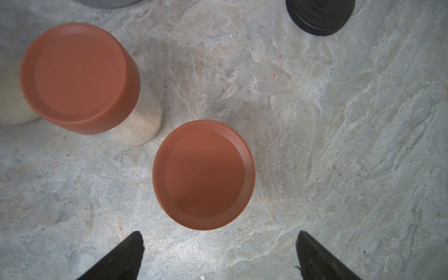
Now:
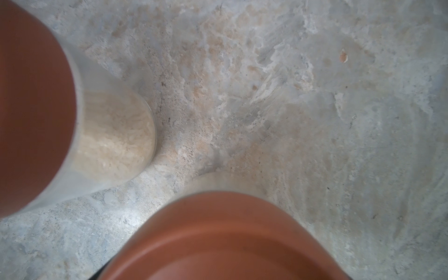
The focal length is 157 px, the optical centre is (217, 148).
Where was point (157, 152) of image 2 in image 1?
[161, 129]
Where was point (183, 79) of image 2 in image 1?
[178, 84]
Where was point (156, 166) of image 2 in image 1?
[160, 138]
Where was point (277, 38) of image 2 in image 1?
[236, 63]
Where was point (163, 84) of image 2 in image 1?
[165, 86]
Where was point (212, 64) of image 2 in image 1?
[197, 75]
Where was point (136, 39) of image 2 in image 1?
[148, 58]
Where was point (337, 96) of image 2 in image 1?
[271, 98]
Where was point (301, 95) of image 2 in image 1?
[250, 96]
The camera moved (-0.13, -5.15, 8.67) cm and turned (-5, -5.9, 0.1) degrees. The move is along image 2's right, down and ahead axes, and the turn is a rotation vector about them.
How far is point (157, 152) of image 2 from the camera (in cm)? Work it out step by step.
In image 1: (161, 129)
Lens distortion: small
Corrected for the turn = (161, 129) rotated by (5, 5.9, -0.1) degrees = (178, 116)
Shift in y = 116 - 152 = -36 px
Pixels from centre = 116 - 148 = -32 px
Depth = (focal length * move down - pixels from centre * move ahead) / shift = (157 * (-5.15) - (-32) * 8.67) / (-36) = (-808.55 - (-277.44)) / (-36) = -531.11 / (-36) = 14.8 cm
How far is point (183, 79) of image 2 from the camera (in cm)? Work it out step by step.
In image 1: (178, 84)
Lens distortion: small, but non-square pixels can throw off triangulation
Estimated depth ~ 15.5 cm
